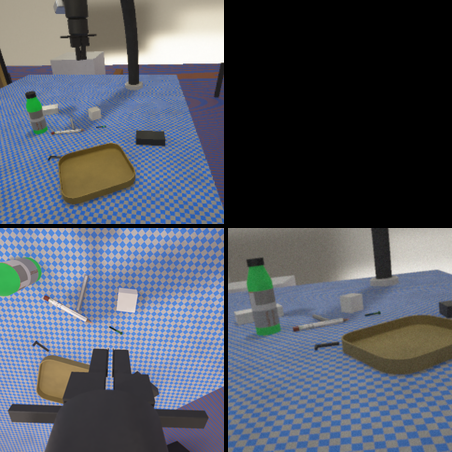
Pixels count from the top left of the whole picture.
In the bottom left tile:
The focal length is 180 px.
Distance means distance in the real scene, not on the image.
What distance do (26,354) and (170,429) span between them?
189.9cm

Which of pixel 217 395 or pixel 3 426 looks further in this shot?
pixel 217 395

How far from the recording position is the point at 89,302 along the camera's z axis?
366 millimetres

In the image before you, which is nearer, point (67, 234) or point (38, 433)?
point (67, 234)

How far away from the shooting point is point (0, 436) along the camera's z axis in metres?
0.63

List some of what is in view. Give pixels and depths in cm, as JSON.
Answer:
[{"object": "pencil", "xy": [66, 308], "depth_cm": 36.7}, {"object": "cube", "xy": [127, 300], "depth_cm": 32.4}, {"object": "hex key", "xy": [40, 345], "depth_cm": 42.1}, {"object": "bottle", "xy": [18, 275], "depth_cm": 26.6}, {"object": "bolt", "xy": [116, 330], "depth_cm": 39.0}, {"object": "tray", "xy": [56, 377], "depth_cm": 46.9}]

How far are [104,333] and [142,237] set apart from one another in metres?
0.20

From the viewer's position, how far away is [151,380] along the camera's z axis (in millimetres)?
461

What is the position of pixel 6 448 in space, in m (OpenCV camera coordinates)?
(-0.393, 0.402, 0.664)

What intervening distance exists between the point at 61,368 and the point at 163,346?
0.846 feet

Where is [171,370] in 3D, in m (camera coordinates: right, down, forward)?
(0.147, 0.076, 0.442)

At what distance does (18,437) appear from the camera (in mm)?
624

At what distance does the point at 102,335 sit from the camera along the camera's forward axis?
402mm

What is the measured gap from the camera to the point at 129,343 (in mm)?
409

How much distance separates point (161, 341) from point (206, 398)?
5.066 ft

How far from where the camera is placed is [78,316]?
1.225 feet

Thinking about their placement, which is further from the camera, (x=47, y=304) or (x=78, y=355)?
(x=78, y=355)

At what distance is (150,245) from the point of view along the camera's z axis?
0.31m
